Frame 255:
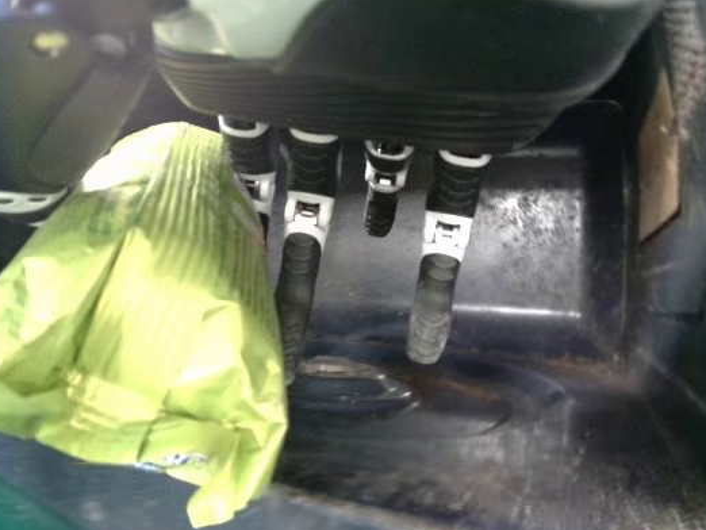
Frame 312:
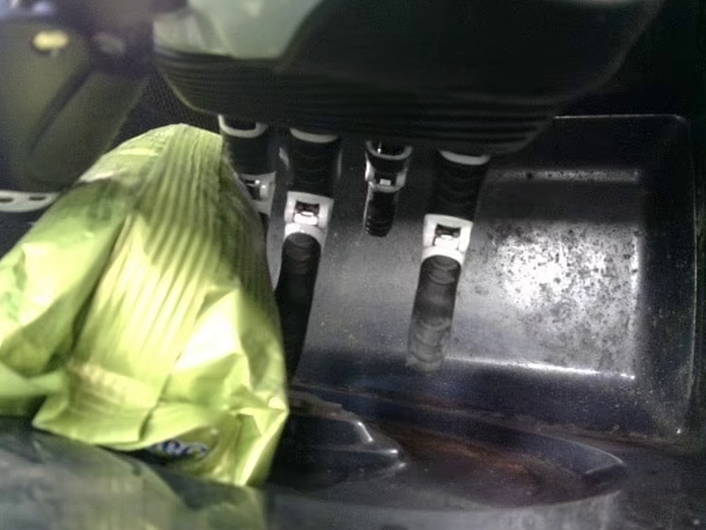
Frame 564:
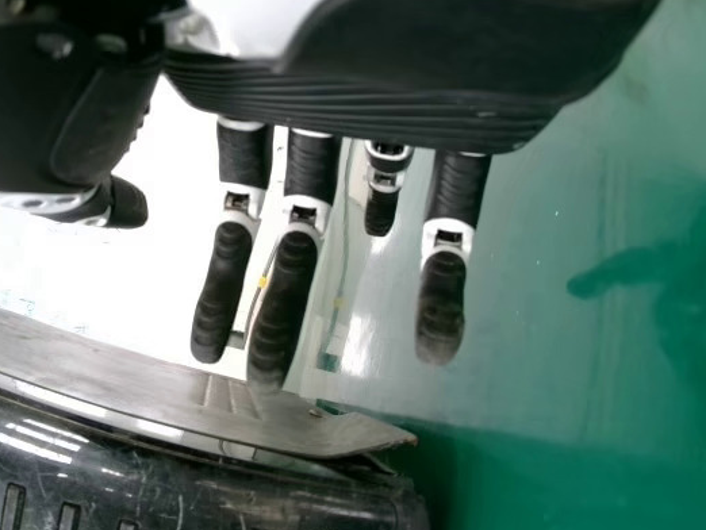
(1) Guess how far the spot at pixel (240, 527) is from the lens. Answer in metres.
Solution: 0.141 metres.
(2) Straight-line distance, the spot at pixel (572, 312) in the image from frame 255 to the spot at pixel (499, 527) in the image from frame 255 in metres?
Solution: 0.295 metres.
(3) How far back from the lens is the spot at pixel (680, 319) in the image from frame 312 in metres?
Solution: 0.240 metres.
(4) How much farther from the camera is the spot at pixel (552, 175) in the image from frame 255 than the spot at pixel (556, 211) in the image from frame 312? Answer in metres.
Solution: 0.057 metres.
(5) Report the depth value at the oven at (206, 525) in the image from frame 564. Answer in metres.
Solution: 0.138 metres.
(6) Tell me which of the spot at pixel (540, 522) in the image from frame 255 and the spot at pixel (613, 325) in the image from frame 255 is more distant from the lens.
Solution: The spot at pixel (613, 325) in the image from frame 255.
